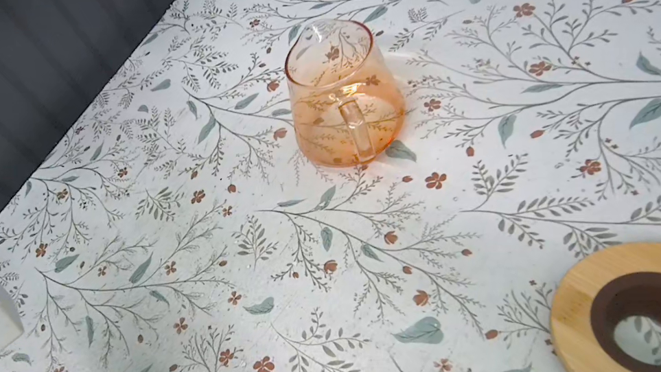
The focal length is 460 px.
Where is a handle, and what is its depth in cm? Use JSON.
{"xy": [351, 114], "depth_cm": 36.8}
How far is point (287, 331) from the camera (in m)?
0.37
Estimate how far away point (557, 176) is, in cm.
34.5
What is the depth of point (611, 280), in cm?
27.2
